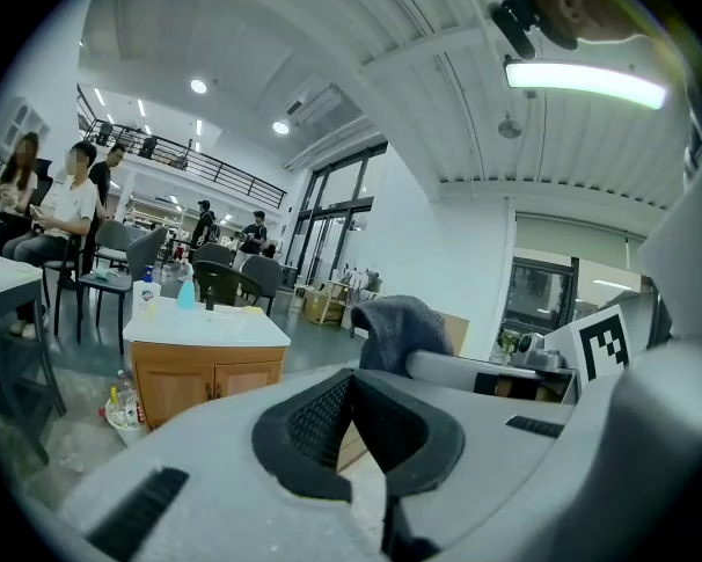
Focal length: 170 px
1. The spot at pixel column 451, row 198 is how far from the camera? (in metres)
2.330
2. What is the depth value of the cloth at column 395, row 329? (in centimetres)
14.1
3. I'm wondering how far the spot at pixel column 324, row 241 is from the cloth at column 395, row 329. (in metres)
4.710
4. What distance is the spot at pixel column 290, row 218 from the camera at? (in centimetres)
550.7
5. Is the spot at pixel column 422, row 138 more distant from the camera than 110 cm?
Yes.
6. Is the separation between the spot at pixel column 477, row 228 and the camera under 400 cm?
Yes.
